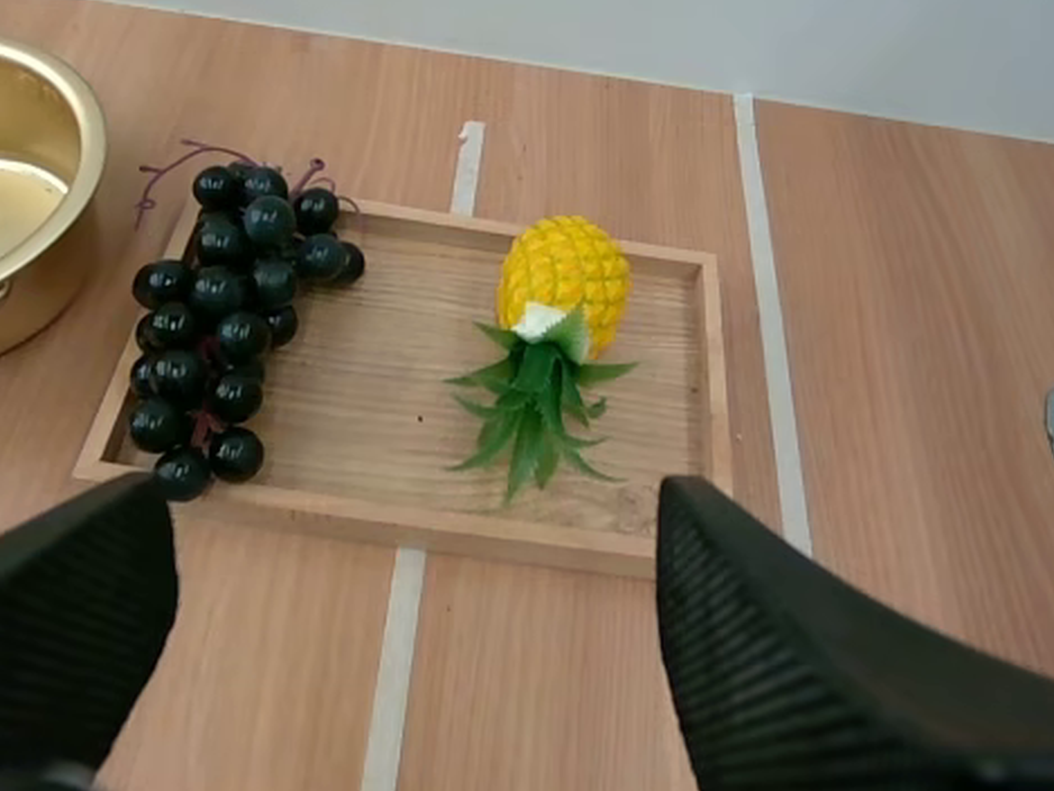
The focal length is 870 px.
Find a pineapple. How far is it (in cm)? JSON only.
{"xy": [565, 286], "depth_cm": 36.0}
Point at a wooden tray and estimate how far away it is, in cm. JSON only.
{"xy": [360, 425], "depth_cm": 37.3}
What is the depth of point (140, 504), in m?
0.108
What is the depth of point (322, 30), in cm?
53.2
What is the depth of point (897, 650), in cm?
7.0
